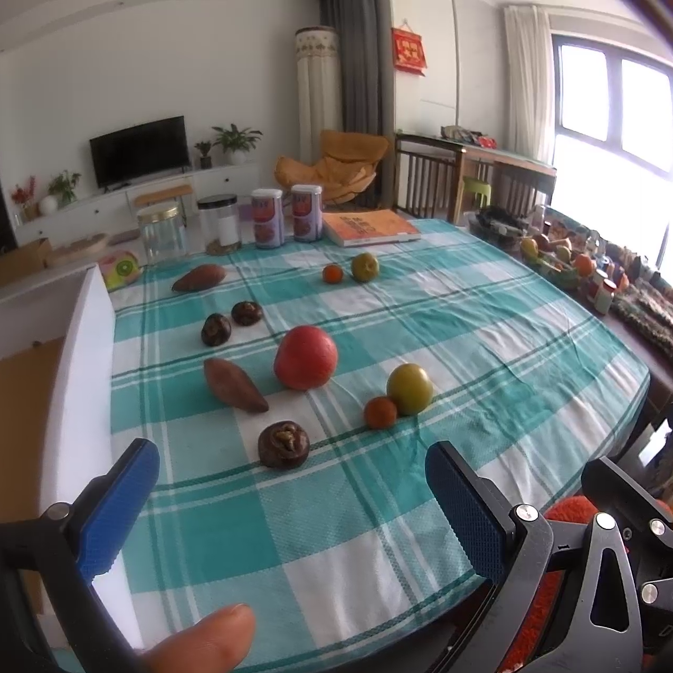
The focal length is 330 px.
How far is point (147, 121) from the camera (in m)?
2.124
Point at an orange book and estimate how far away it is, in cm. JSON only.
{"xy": [348, 229], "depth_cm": 66.8}
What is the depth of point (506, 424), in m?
0.292
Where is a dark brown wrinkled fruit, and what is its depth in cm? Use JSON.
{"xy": [283, 442], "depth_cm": 27.1}
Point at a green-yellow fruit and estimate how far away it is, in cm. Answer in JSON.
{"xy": [409, 384], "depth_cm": 30.0}
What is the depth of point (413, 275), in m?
0.548
